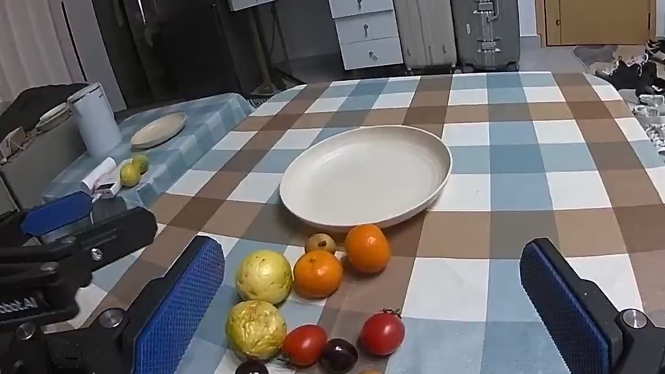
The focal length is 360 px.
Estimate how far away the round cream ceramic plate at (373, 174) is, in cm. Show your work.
True size ≈ 19.8 cm
Edge pixels: (280, 184), (450, 170)
Apparent size = sqrt((450 - 280)^2 + (184 - 170)^2) = 171 px
Distance = focal length * true size / apparent size = 360 * 19.8 / 171 = 41.7 cm
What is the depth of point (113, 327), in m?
0.060
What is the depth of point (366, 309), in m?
0.271
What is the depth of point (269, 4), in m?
2.388
